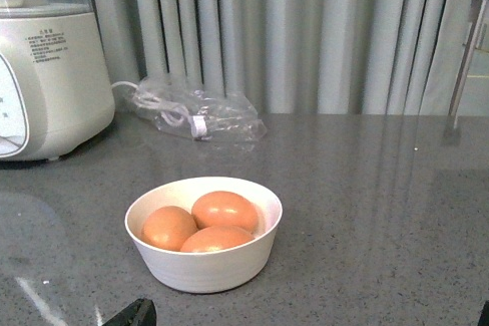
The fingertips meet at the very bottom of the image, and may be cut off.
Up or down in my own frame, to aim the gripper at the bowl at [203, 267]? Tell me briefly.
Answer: It's down in the gripper's frame.
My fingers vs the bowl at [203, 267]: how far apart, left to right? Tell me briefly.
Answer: 58 mm left or so.
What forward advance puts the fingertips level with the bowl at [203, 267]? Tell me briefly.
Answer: Looks like 141 mm.
